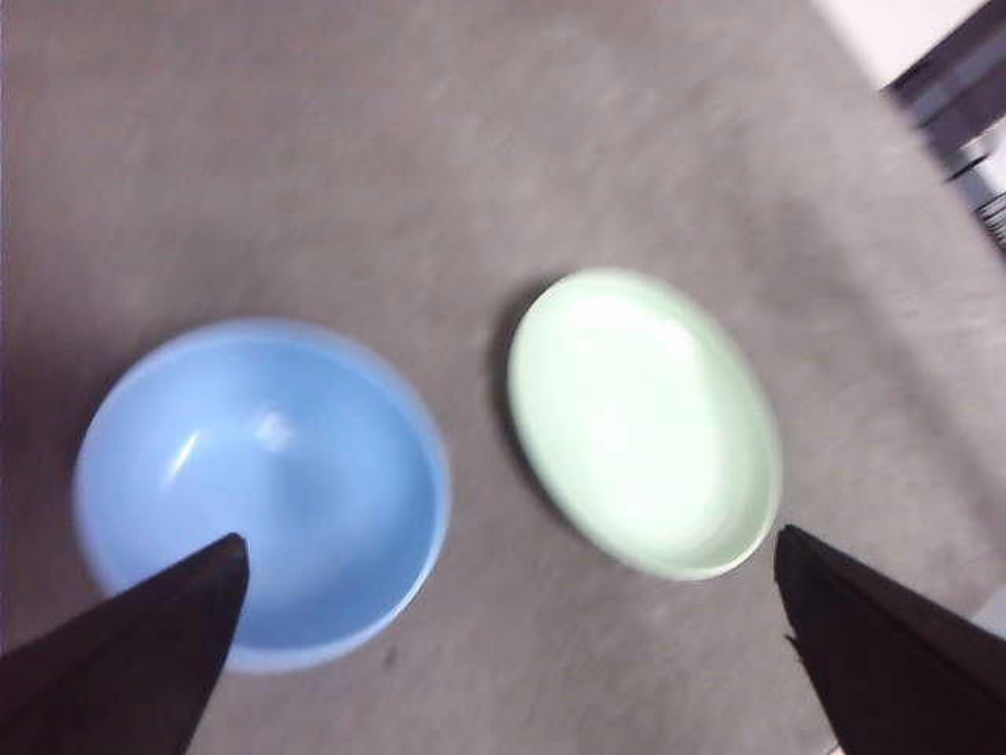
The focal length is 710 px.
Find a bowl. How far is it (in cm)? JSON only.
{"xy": [260, 489], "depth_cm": 33.0}
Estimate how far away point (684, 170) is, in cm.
61.7
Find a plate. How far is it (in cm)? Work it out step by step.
Location: (645, 416)
Endpoints: (553, 283), (735, 566)
Span in the image = √((735 - 553)² + (566 - 283)²) = 336 px
True span ≈ 20.0 cm
Depth = focal length · true span / span in the image = 710 · 20.0 / 336 = 42.3 cm
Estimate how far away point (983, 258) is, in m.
0.859
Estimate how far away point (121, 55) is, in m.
0.392
